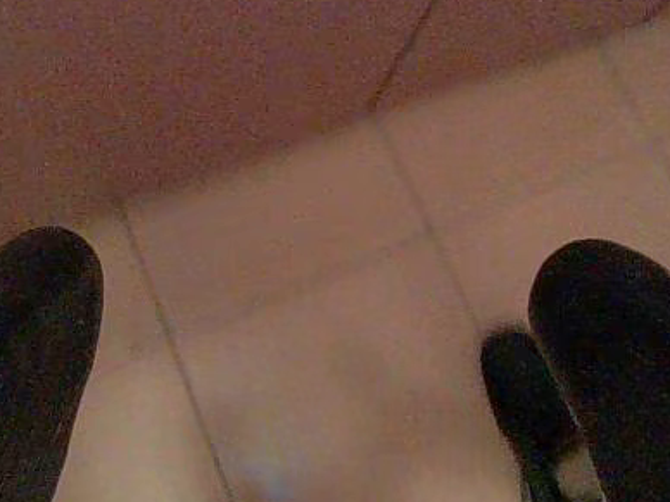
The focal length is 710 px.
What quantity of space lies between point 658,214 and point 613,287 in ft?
2.499

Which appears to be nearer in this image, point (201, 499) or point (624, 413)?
point (624, 413)

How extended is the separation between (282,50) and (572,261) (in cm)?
40.8

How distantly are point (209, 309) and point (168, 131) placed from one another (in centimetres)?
20.5

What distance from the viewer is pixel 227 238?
26.91 inches

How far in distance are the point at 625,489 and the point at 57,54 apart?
352mm

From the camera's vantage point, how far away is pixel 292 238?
696 mm

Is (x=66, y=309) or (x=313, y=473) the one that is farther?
(x=313, y=473)

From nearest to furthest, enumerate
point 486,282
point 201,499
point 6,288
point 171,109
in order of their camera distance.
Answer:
point 6,288
point 171,109
point 201,499
point 486,282

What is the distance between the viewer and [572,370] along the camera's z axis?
0.097m

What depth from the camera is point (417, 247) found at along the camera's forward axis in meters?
0.720

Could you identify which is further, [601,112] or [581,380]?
[601,112]

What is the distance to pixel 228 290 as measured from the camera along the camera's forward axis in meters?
0.676

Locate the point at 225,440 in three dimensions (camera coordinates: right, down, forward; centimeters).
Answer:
(-10.4, 17.6, 64.9)

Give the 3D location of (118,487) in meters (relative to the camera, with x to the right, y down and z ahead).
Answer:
(-0.197, 0.213, 0.623)

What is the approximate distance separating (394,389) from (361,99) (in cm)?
28.2

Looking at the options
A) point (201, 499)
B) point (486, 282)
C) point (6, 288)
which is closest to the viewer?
point (6, 288)

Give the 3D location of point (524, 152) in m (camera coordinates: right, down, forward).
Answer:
(0.200, -0.107, 0.764)

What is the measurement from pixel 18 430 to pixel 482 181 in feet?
2.322

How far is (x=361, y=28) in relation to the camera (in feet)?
1.654

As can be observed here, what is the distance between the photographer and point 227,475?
0.643 meters

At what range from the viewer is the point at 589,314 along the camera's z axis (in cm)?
9.3

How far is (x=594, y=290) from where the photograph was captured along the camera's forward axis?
9.3cm
